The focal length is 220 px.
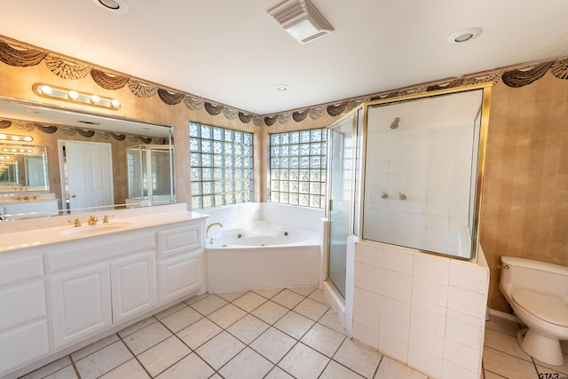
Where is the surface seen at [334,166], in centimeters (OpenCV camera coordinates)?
(58, -27, 252)

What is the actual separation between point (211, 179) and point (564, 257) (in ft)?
12.3

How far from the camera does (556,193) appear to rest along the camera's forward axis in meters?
1.84

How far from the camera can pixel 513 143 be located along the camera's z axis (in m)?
1.97

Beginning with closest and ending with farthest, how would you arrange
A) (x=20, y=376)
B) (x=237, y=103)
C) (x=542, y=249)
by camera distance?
(x=20, y=376), (x=542, y=249), (x=237, y=103)

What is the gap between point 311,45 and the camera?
1.66 meters

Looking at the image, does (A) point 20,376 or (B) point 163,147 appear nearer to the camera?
(A) point 20,376

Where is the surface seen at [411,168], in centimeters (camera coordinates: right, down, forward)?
(120, -20, 206)

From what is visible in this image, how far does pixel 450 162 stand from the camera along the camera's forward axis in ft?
6.00

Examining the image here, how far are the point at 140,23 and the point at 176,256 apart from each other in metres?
1.91

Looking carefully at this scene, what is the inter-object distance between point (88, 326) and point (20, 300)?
0.47 meters

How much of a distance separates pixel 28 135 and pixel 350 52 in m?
2.67

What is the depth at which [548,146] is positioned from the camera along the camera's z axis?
1.85 meters

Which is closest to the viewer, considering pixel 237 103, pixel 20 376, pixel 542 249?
pixel 20 376

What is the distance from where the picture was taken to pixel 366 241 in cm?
175

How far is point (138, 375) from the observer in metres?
1.47

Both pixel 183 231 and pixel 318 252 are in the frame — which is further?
pixel 318 252

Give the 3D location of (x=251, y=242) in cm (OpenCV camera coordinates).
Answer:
(-48, 79, 323)

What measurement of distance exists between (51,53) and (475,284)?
3563mm

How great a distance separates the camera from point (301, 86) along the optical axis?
2.45 metres

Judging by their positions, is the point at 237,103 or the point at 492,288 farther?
the point at 237,103

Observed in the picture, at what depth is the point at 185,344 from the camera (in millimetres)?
1738

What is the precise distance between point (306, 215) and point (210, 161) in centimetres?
161
